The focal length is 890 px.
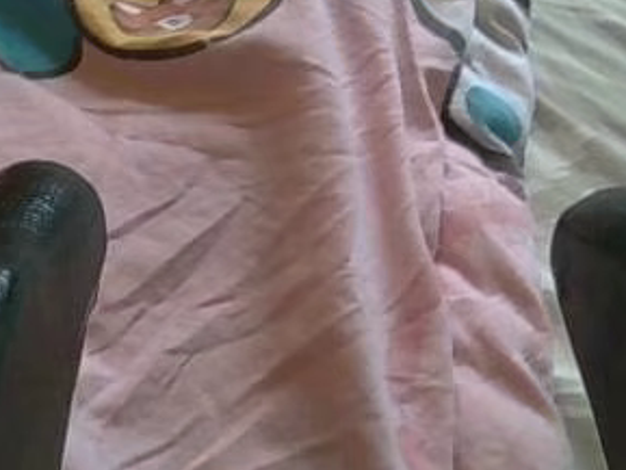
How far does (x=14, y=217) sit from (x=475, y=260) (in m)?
0.23

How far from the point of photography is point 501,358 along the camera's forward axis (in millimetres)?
278

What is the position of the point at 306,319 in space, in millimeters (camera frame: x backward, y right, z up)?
(-251, -3, -24)

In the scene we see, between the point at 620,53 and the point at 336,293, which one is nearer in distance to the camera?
the point at 336,293

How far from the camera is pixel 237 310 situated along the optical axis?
0.25m

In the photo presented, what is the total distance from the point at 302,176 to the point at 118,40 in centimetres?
8.0

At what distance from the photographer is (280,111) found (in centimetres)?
28.1

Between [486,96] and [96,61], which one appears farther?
[486,96]

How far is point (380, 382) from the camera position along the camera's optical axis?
24.6 cm

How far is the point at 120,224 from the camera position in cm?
24.9

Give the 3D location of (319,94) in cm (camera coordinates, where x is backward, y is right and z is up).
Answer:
(-28.6, 0.1, 4.7)

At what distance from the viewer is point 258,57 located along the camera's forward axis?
288 millimetres

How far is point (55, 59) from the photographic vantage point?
0.924ft

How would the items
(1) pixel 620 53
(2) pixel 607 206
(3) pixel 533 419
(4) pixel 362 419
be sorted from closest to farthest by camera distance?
(2) pixel 607 206
(4) pixel 362 419
(3) pixel 533 419
(1) pixel 620 53

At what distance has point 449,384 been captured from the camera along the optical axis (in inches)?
10.27

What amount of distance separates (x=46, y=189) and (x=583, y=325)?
62mm

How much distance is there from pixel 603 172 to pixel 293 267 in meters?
0.17

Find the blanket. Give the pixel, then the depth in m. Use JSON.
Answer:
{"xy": [219, 70], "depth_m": 0.285}
